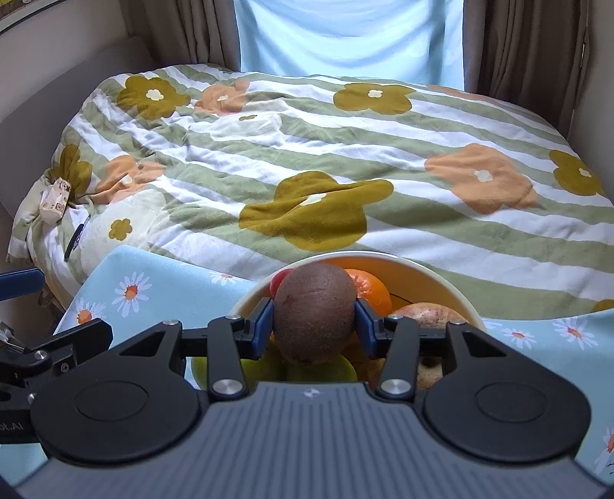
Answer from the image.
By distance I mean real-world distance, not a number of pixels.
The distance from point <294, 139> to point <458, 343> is 75 centimeters.
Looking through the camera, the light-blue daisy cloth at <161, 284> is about 26 centimeters away.
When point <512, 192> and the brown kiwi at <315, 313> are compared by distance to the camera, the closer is the brown kiwi at <315, 313>.
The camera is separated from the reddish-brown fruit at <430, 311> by 14 centimeters.
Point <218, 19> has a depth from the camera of 105 centimeters.
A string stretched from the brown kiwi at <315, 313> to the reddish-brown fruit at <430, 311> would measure 7 centimeters.
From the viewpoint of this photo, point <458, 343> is 7 centimeters away.
